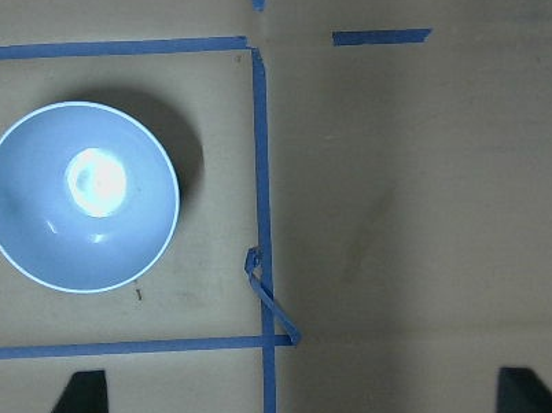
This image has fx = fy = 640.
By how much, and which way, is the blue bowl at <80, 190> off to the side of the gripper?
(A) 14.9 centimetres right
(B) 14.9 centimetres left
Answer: (B)
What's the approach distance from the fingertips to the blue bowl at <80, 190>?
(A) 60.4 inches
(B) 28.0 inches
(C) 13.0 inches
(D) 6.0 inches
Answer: (C)
